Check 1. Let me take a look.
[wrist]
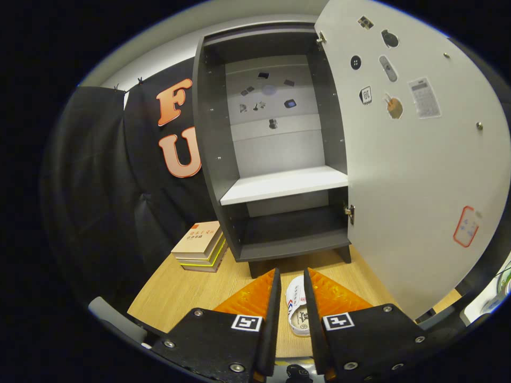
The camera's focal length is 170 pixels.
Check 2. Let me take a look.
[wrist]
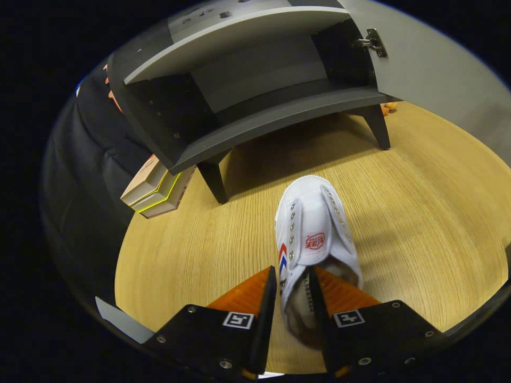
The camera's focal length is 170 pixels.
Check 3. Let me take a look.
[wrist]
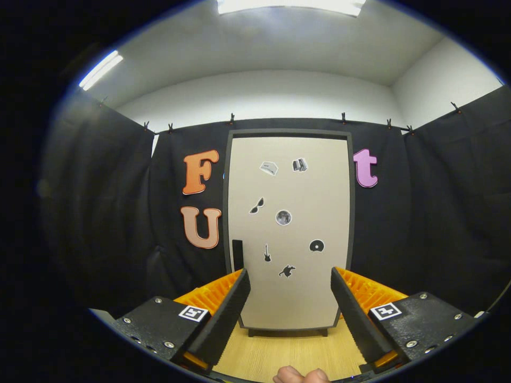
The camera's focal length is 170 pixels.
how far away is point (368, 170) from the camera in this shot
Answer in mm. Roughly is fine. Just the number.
981
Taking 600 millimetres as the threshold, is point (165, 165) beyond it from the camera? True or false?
True.
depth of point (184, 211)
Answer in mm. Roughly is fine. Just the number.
1152
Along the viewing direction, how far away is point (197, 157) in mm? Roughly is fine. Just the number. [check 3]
1180
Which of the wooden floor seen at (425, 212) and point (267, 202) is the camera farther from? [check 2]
point (267, 202)
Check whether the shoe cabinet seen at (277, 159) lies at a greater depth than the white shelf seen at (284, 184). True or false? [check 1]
True.
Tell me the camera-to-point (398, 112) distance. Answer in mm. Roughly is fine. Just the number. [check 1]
144
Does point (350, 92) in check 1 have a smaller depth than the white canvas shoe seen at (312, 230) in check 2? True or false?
False.
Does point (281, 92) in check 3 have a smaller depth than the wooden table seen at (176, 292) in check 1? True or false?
False.
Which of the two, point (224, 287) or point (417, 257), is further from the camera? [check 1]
point (224, 287)
